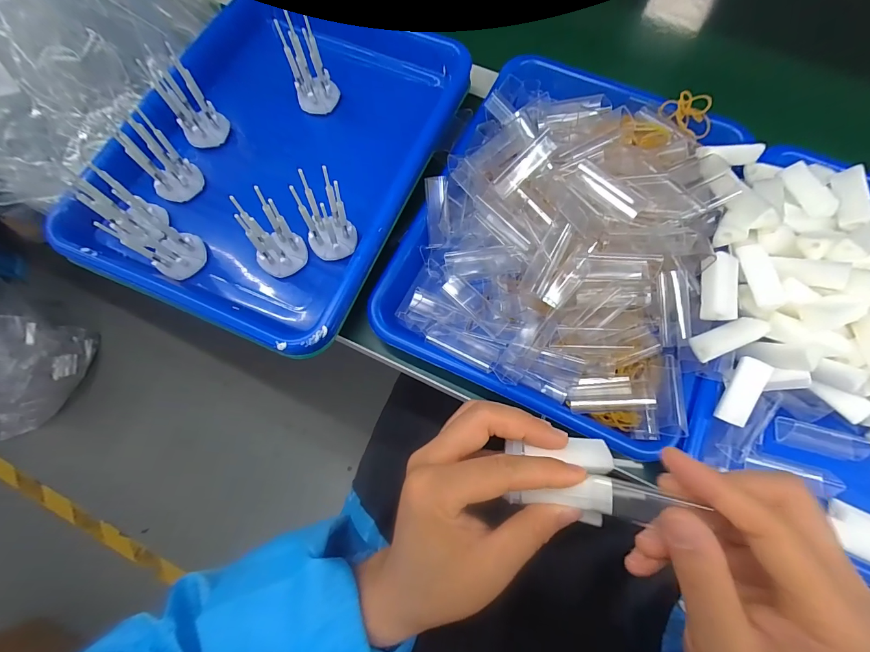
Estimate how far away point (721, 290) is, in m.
0.251
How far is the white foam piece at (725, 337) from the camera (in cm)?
25.6
